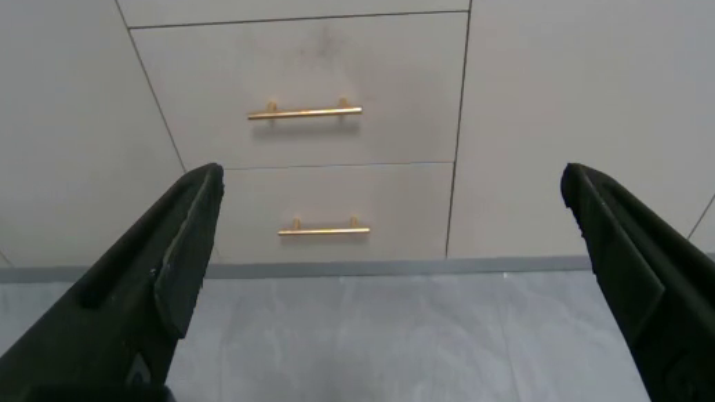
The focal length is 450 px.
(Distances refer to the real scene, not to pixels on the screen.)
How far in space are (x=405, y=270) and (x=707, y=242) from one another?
56.0 centimetres

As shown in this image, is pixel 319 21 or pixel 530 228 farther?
pixel 530 228

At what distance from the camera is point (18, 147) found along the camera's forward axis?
69.3 centimetres

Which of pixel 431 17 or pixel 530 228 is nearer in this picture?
pixel 431 17

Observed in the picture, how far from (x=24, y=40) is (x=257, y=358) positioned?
23.81 inches

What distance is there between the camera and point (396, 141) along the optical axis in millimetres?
690

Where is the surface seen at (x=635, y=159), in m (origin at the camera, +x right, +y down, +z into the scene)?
(0.444, -0.066, 0.712)

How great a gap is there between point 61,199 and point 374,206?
0.54 m

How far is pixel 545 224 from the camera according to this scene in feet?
2.69

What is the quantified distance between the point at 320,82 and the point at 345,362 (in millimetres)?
496

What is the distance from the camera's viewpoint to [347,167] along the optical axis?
723 mm

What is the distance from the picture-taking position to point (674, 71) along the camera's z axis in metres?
0.60

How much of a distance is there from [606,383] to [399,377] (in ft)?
1.15

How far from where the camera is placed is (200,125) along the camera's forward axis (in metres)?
0.66

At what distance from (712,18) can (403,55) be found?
0.38m

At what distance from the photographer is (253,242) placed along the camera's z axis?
86.6 centimetres

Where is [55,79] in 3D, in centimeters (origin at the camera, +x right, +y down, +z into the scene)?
(-40.8, -16.5, 60.6)

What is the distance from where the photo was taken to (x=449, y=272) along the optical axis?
91.8cm

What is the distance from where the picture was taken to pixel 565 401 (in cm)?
75.6

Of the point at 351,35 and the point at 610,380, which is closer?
the point at 351,35

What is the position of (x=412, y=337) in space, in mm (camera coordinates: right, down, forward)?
(100, 251, 839)
